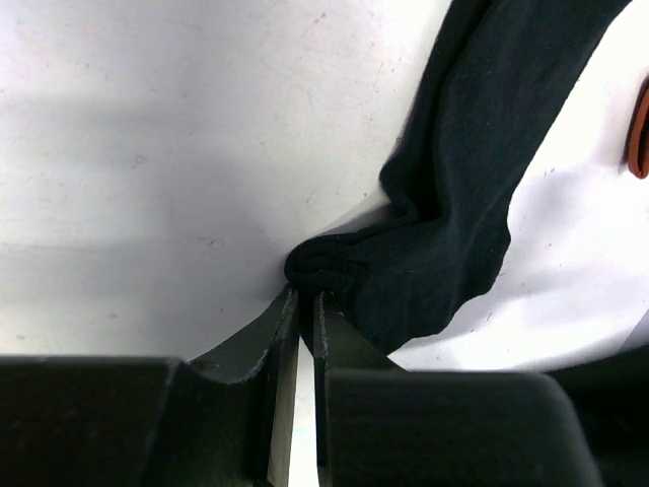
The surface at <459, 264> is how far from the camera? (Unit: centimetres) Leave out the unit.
19.2

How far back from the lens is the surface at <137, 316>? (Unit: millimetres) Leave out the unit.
120

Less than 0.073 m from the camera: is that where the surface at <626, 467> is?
Nope.

